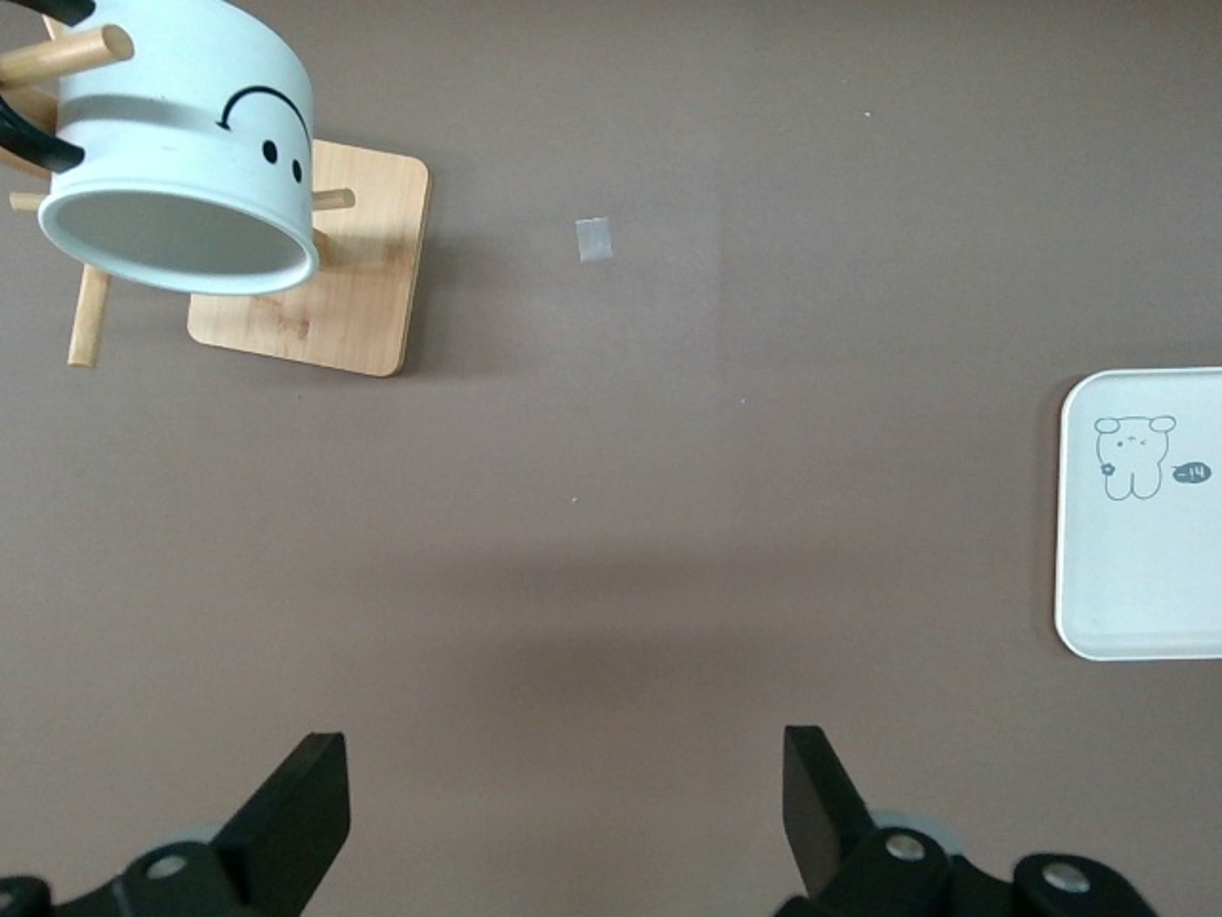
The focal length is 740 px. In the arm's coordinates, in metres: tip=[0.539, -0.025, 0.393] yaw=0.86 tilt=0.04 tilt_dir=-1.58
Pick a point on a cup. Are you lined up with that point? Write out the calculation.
Cup: pixel (180, 153)
Going straight down, the gripper lands at: (621, 488)
Gap right in the picture ≈ -0.144 m
Gap up in the picture ≈ 0.162 m
Picture right, in the arm's axes = (cos(yaw), sin(yaw)) = (cos(0.86), sin(0.86)) = (0.652, 0.758)
Picture up, in the arm's axes = (-sin(yaw), cos(yaw)) = (-0.758, 0.652)
Move = gap right × picture right + gap up × picture up = -0.144 × (0.652, 0.758) + 0.162 × (-0.758, 0.652) = (-0.217, -0.004) m
Target = tip + move = (0.539, -0.025) + (-0.217, -0.004) = (0.322, -0.029) m
Length of the move = √((-0.217)² + (-0.004)²) = 0.217 m
Lined up (within 0.02 m)? 0.217 ≥ 0.02, so no
